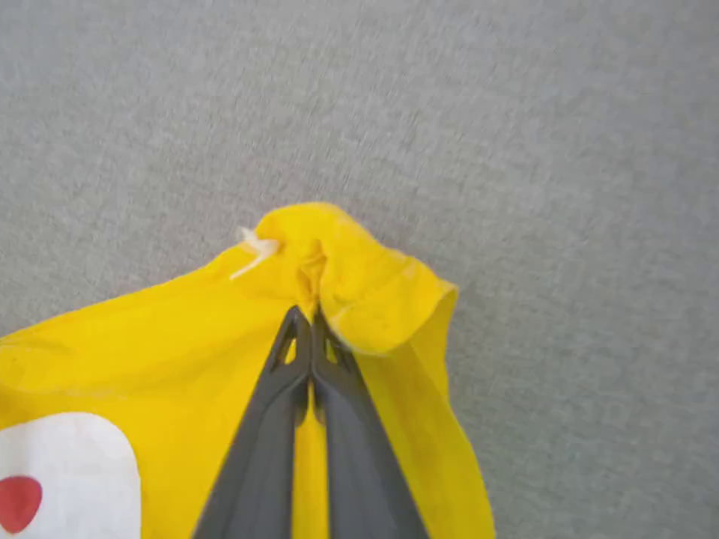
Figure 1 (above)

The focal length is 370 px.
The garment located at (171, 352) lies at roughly 135mm from the camera.
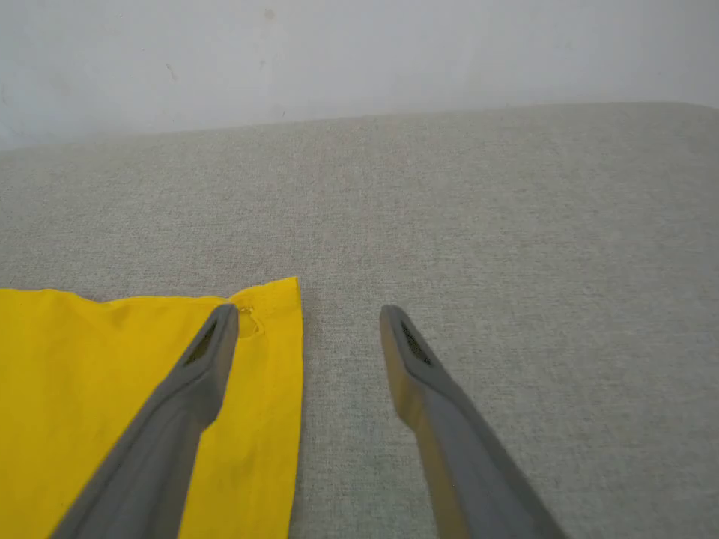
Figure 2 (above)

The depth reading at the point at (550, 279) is 212mm.
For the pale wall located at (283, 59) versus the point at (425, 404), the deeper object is the pale wall located at (283, 59).
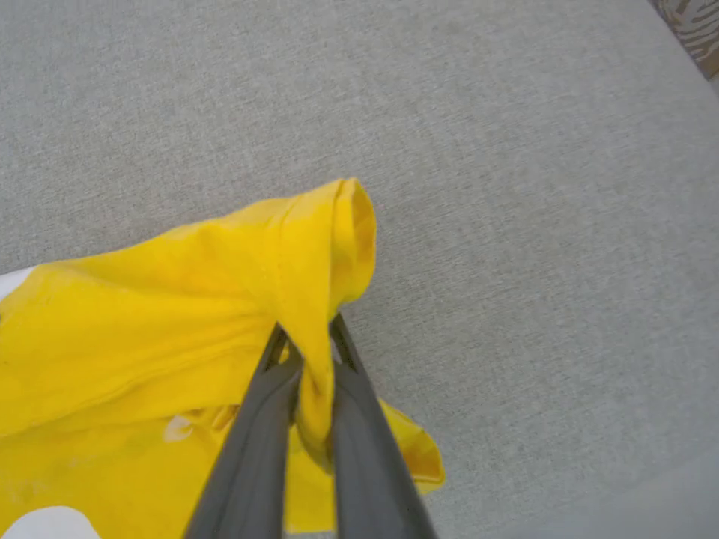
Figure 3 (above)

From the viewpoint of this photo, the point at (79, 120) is 185mm away.
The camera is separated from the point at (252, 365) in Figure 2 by 171mm.
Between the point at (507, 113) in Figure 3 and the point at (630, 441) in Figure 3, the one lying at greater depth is the point at (507, 113) in Figure 3.
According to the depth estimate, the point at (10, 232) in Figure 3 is 168mm from the camera.
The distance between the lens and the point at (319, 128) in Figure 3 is 189mm.
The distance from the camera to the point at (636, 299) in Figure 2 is 207mm.
